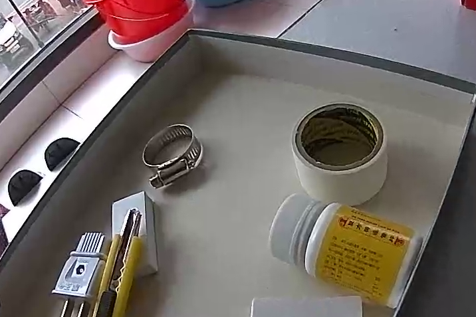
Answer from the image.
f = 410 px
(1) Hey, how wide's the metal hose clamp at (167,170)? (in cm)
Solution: Best guess: 3.5 centimeters.
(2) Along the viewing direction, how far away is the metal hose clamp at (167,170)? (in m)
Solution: 0.230 meters from the camera.
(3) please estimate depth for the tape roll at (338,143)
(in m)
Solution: Its depth is about 0.224 meters.
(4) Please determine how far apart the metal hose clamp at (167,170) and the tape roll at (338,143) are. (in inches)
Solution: roughly 3.9 inches
